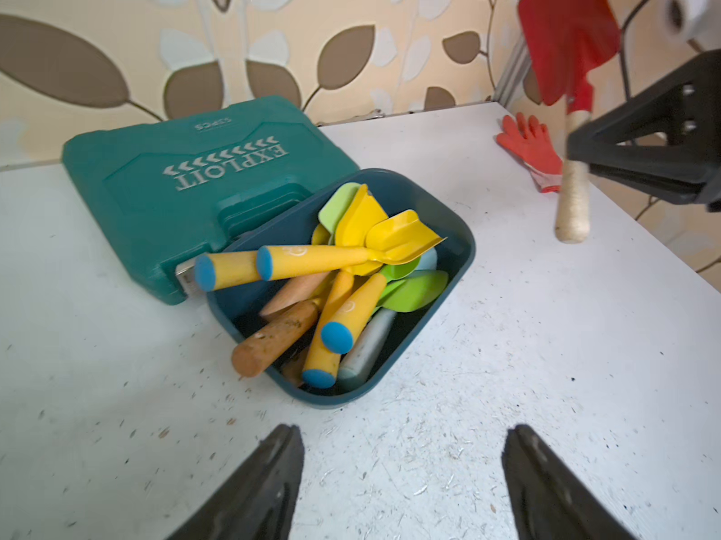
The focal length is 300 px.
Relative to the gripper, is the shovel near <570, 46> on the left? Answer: No
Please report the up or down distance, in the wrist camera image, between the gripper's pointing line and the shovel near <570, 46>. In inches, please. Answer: up by 4.9
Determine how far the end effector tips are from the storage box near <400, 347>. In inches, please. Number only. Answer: 5.7
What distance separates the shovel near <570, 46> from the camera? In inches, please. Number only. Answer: 8.5
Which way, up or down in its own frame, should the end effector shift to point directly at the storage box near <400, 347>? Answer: down
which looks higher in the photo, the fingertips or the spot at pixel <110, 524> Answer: The fingertips
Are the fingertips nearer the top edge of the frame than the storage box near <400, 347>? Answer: No
